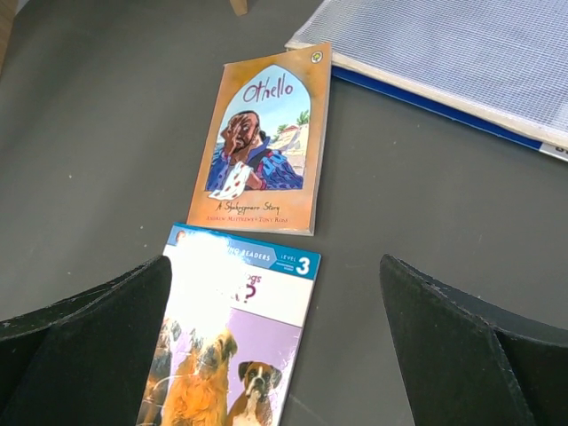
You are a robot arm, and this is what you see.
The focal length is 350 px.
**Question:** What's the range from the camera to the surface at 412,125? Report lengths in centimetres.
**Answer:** around 32.7 centimetres

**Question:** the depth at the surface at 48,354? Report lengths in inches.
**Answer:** around 2.7 inches

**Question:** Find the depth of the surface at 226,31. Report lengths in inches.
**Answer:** around 16.8 inches

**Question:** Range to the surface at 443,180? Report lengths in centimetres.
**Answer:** around 30.3 centimetres

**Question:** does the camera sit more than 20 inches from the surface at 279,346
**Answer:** no

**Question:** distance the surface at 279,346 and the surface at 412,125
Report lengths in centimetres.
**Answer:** around 23.4 centimetres

